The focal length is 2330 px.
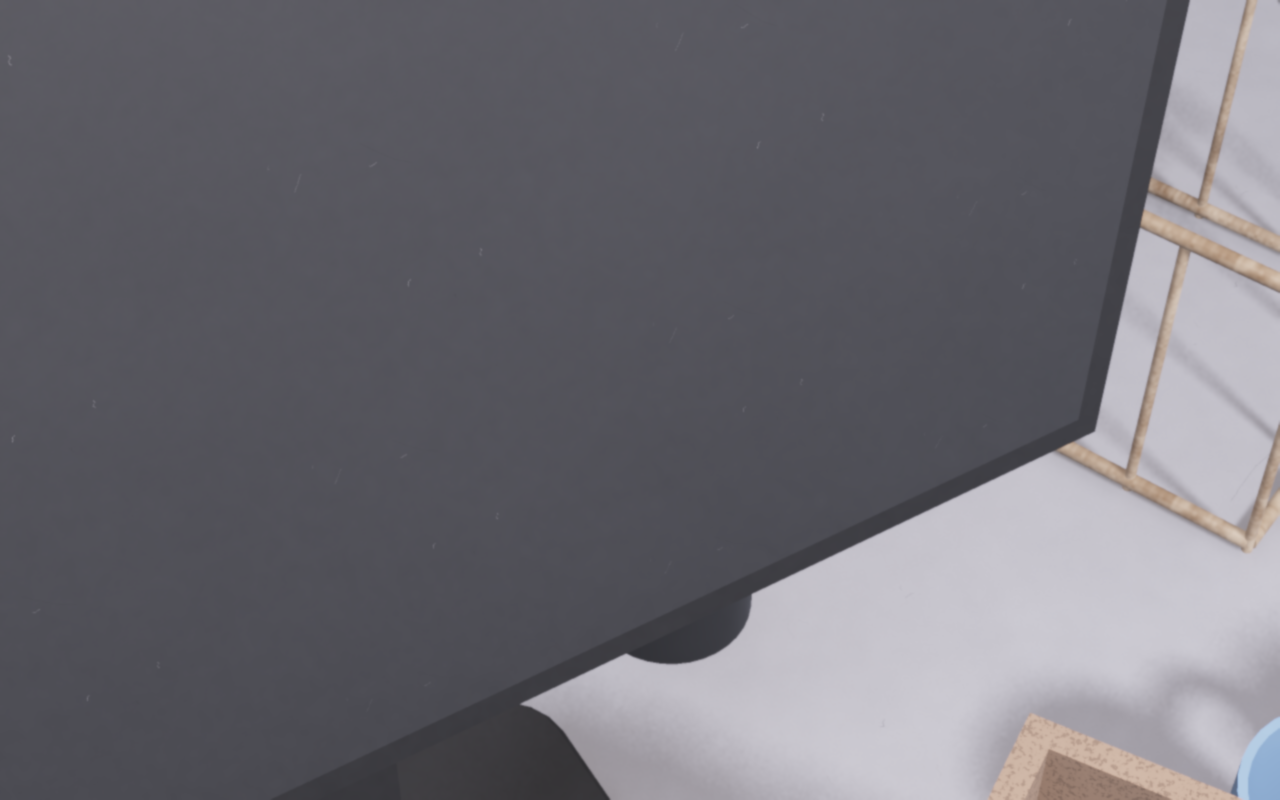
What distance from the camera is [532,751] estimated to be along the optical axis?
0.80m

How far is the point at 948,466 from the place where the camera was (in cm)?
69.6

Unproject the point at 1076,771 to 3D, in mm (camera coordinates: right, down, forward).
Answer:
(114, 97, 608)

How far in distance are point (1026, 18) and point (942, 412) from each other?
139mm

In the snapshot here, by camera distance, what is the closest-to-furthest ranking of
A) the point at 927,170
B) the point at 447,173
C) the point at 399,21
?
the point at 399,21
the point at 447,173
the point at 927,170

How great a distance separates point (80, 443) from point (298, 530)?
7.2 centimetres

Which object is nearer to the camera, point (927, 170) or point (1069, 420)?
point (927, 170)

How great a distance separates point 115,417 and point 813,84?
17.9cm

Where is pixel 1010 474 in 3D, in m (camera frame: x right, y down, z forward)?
(0.143, 0.029, 0.899)

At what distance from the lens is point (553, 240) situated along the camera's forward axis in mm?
537

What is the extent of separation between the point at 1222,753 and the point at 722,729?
17.4cm

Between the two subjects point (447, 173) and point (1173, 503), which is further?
point (1173, 503)

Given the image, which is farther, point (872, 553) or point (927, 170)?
point (872, 553)

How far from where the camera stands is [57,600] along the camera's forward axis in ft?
1.73

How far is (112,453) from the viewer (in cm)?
50.7

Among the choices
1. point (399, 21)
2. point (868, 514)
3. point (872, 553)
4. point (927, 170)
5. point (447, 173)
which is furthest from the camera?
point (872, 553)

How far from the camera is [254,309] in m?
0.50

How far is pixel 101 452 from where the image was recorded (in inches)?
19.87

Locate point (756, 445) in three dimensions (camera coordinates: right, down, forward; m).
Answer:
(0.032, 0.012, 0.635)

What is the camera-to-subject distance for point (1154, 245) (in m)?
0.99

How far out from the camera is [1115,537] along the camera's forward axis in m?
0.88

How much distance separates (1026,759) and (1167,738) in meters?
0.23

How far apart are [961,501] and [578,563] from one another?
297 millimetres
